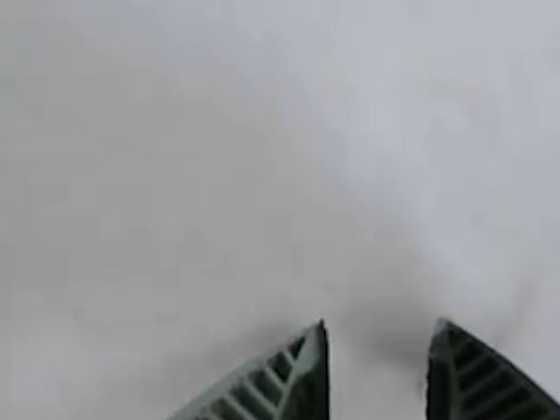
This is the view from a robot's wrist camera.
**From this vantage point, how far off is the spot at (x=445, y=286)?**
Roughly 12.5 centimeters.

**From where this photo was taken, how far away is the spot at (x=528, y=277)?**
Roughly 12.3 centimeters.

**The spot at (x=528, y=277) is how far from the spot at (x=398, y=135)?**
Roughly 3.1 centimeters.

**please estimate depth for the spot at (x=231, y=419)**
Roughly 10.5 centimeters.

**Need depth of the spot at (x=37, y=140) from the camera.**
Roughly 13.1 centimeters.

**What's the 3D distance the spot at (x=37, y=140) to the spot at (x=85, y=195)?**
Roughly 1.1 centimeters.

